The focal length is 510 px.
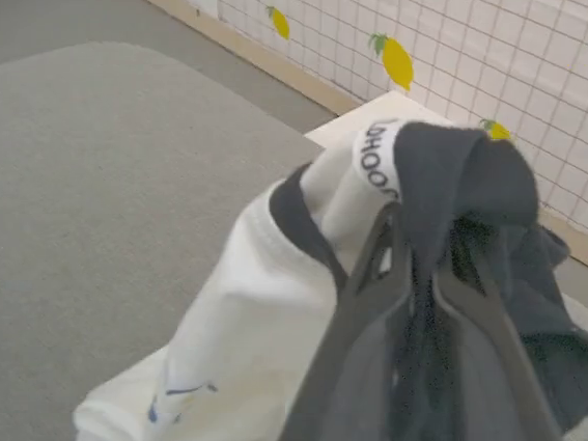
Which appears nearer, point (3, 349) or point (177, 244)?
point (3, 349)

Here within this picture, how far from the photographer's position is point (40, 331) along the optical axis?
1.173 feet

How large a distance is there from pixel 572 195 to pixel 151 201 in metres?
0.70

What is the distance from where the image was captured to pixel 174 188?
456 mm

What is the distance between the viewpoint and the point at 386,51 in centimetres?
97.4

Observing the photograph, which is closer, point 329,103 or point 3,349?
point 3,349

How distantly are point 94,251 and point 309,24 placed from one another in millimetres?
848

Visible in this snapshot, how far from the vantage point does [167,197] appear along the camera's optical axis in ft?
1.46

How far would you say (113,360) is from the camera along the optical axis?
341 mm

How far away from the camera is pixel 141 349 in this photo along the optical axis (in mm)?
347

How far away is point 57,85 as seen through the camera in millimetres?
581

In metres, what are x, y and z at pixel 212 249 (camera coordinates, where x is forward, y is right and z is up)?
(0.404, -0.059, -0.021)

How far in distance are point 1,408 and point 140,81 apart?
14.56 inches

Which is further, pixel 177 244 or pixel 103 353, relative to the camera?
pixel 177 244

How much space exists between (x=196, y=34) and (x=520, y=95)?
0.95 metres

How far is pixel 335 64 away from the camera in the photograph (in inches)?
43.45

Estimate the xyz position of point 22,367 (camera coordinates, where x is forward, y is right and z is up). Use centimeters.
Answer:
(34.2, -15.6, -8.5)

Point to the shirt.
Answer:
[204, 381]
